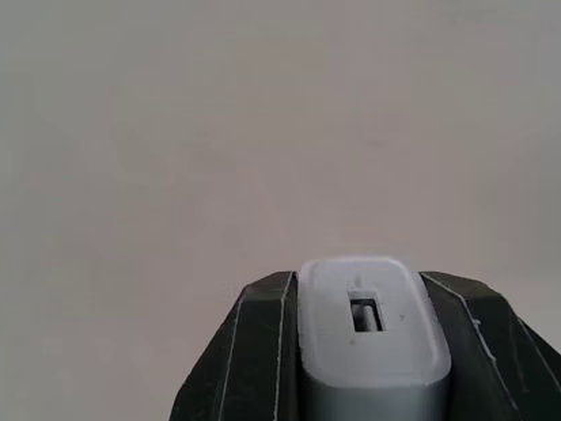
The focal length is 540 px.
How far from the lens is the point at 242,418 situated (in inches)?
2.38

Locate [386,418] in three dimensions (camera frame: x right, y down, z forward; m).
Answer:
(0.015, 0.029, 0.073)

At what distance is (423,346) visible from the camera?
0.253 feet

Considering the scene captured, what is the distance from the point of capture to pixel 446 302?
0.266 feet

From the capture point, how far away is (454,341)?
0.247 feet

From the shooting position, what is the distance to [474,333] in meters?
0.070

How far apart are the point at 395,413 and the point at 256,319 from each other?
0.93 inches

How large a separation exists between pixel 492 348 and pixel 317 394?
2.5 cm

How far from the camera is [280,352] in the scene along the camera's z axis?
69 mm

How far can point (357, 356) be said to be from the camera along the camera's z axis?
7.6cm

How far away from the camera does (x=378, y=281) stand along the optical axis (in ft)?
0.302

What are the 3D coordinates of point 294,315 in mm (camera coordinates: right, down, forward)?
(2, 16, 81)

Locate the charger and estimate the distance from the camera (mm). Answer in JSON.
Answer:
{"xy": [367, 344], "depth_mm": 78}

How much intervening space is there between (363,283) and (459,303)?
0.019 m
